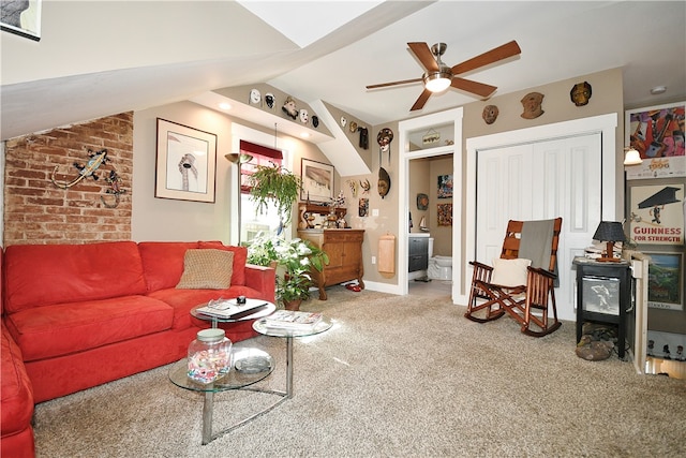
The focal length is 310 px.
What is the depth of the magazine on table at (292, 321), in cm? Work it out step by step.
Edge pixels: (262, 319), (320, 321)
Actual size: about 33.0 cm
Size in pixels = sqrt((320 - 262)^2 + (321 - 319)^2) = 58 px
Depth = focal length * actual size / size in pixels = 310 * 33.0 / 58 = 176.4 cm
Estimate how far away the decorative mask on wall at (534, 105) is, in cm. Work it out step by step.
Edge pixels: (532, 92), (532, 119)
Actual size: about 31.9 cm
Size in pixels = 119 - 92 = 27 px
Depth = focal length * actual size / size in pixels = 310 * 31.9 / 27 = 366.3 cm
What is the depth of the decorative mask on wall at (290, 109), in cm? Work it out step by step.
Edge pixels: (282, 104), (298, 115)
Actual size: about 24.4 cm
Size in pixels = sqrt((298 - 282)^2 + (115 - 104)^2) = 19 px
Depth = focal length * actual size / size in pixels = 310 * 24.4 / 19 = 398.1 cm
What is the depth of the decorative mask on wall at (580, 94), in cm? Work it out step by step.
Edge pixels: (580, 82), (580, 106)
Actual size: about 26.7 cm
Size in pixels = 106 - 82 = 24 px
Depth = focal length * actual size / size in pixels = 310 * 26.7 / 24 = 344.9 cm
